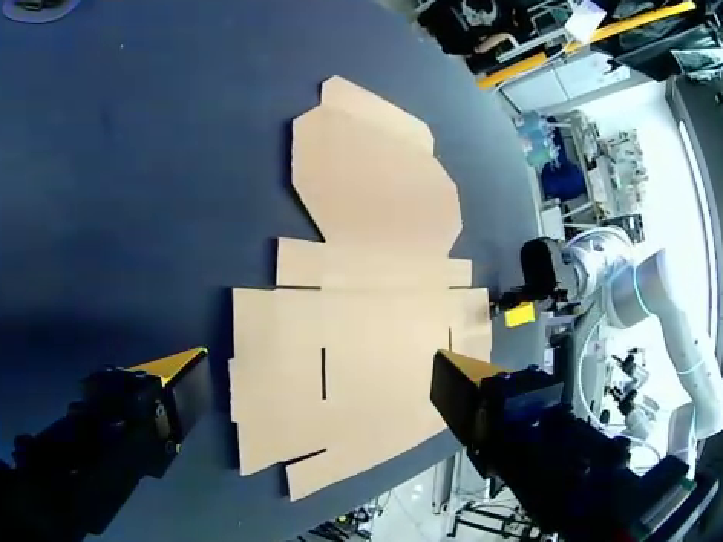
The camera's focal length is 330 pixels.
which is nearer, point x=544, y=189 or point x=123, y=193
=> point x=123, y=193
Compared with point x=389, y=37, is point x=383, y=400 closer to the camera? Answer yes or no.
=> yes
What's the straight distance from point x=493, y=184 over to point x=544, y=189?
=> 4.123 meters
